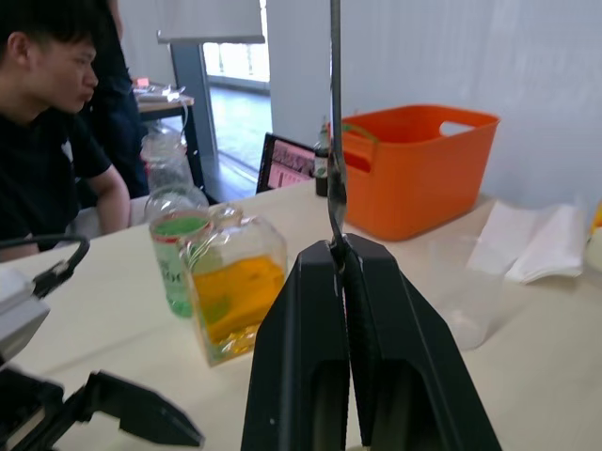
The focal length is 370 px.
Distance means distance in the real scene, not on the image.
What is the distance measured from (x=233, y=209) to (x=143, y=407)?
17.2 cm

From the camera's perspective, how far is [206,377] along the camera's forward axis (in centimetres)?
33.7

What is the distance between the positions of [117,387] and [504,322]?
1.203 feet

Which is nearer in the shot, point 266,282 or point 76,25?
point 266,282

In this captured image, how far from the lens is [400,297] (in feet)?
0.222

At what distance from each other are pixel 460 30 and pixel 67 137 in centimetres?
98.5

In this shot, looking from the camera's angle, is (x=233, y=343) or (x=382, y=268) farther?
(x=233, y=343)

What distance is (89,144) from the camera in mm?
1050

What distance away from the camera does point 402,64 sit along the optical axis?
91.1 centimetres

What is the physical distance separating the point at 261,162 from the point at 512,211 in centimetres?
82.5

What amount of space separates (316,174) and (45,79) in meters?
0.621

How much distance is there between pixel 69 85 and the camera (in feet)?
2.628

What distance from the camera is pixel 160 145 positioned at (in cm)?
34.4

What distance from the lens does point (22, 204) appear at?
0.870 meters

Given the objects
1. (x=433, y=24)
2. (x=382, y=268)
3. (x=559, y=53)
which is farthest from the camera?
(x=433, y=24)

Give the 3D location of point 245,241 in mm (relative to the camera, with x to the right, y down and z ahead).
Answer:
(-49, 16, 326)

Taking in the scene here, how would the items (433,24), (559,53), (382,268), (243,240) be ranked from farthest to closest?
(433,24), (559,53), (243,240), (382,268)

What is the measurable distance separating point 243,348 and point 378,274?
31.3 cm

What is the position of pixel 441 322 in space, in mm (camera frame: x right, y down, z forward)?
(26, 18, 67)

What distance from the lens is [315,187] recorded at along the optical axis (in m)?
0.711

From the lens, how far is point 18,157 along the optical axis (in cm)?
85.9

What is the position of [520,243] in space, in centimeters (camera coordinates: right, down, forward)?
(29.8, 2.9, 49.8)
